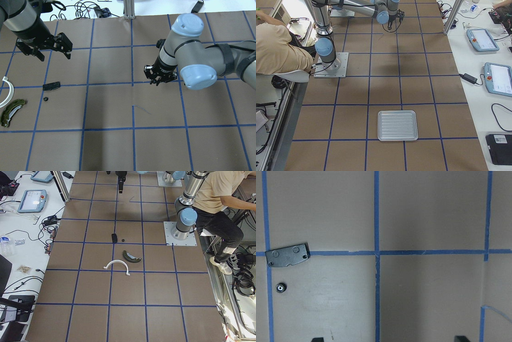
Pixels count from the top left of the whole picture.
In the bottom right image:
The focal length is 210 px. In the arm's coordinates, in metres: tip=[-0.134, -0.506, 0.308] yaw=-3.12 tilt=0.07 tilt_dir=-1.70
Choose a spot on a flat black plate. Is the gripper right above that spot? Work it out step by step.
Flat black plate: pixel (288, 254)
Going straight down, the gripper lands at: (376, 283)
Gap right in the image ≈ -0.190 m
Gap up in the image ≈ 0.070 m
Image right, in the arm's axes = (cos(yaw), sin(yaw)) = (cos(-3.12), sin(-3.12)) = (-1.000, -0.022)
Image up, in the arm's axes = (-sin(yaw), cos(yaw)) = (0.022, -1.000)
Move = gap right × image right + gap up × image up = -0.190 × (-1.000, -0.022) + 0.070 × (0.022, -1.000) = (0.192, -0.066) m
Target = tip + move = (-0.134, -0.506) + (0.192, -0.066) = (0.058, -0.572) m
Length of the move = √(0.192² + (-0.066)²) = 0.203 m
Lined up (within 0.02 m)? 0.203 ≥ 0.02, so no
